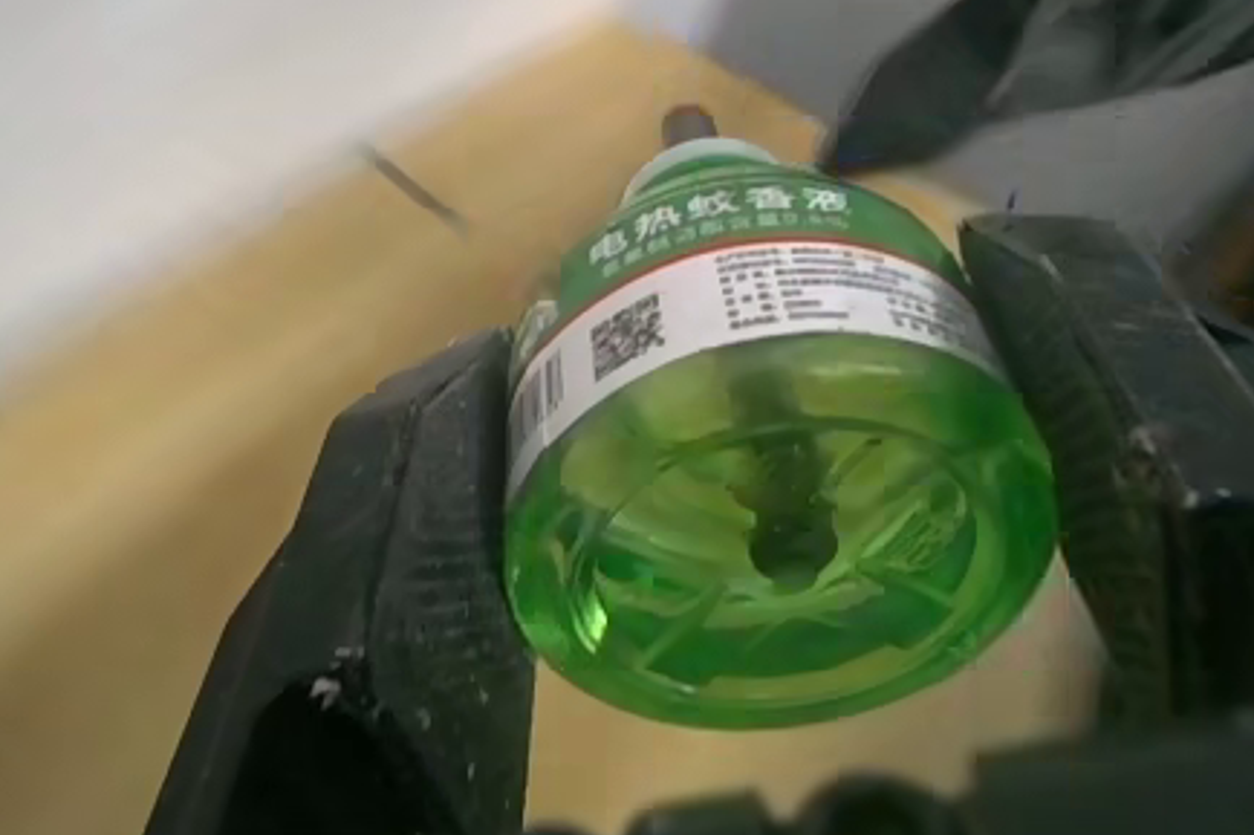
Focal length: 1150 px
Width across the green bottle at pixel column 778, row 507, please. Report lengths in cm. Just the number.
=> 4.6
